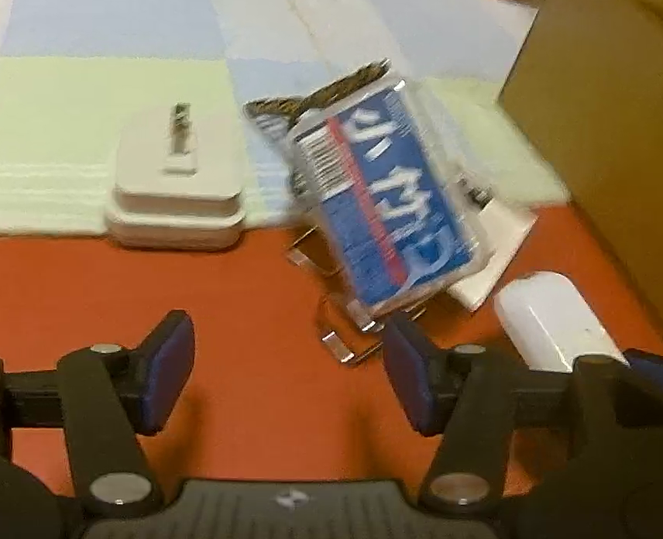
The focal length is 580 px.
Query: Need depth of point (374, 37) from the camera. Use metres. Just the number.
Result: 0.43
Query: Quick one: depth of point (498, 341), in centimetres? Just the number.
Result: 27
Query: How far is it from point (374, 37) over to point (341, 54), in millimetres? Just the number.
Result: 51
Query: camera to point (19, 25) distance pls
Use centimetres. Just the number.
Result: 31
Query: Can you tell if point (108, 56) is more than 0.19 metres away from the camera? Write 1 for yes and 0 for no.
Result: 1
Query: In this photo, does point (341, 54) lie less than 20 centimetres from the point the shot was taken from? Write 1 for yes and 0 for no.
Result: 0
